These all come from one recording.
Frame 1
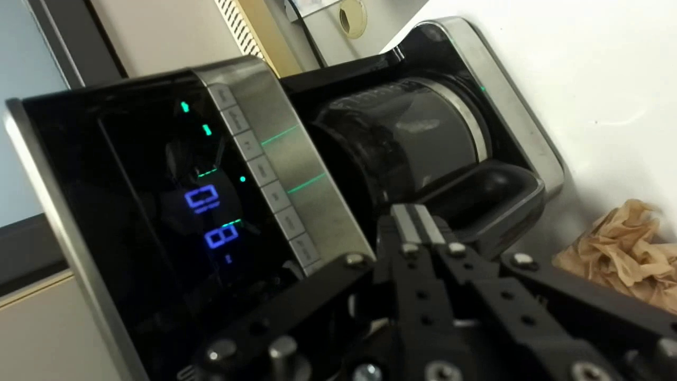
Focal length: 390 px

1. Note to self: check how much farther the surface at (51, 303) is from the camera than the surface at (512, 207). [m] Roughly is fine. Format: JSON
{"estimate_m": 0.12}
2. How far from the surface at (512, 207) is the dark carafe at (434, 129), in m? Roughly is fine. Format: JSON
{"estimate_m": 0.08}
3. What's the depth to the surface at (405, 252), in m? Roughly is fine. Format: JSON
{"estimate_m": 0.13}
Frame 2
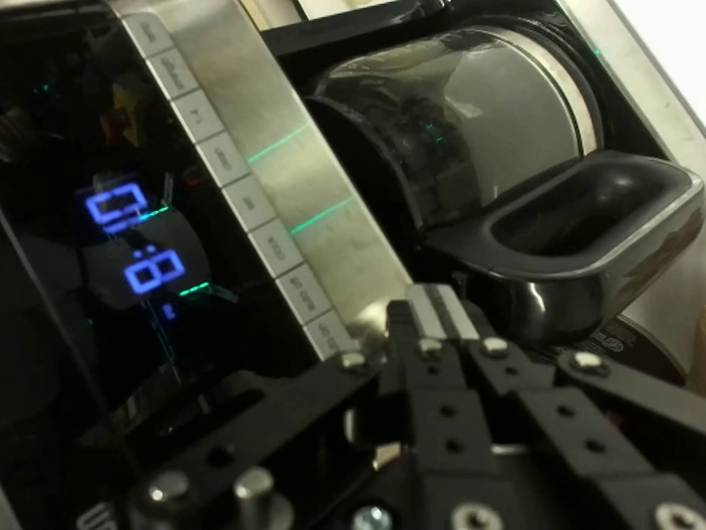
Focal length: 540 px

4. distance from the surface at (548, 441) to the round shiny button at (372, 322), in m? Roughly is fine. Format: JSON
{"estimate_m": 0.08}
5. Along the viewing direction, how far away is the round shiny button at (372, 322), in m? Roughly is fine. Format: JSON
{"estimate_m": 0.16}
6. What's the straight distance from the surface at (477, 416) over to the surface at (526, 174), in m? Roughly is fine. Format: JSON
{"estimate_m": 0.18}
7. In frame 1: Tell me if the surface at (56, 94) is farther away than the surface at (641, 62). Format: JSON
{"estimate": false}
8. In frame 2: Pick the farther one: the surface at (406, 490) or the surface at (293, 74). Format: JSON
{"estimate": "surface at (293, 74)"}
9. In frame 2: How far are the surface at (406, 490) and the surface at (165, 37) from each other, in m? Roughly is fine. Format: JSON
{"estimate_m": 0.15}
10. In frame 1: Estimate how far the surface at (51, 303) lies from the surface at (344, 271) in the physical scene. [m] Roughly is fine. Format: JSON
{"estimate_m": 0.41}
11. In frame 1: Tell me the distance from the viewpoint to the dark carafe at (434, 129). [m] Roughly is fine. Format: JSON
{"estimate_m": 0.30}
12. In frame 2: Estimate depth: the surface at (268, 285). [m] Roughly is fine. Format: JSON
{"estimate_m": 0.16}
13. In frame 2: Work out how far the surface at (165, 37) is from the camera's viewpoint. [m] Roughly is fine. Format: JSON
{"estimate_m": 0.17}
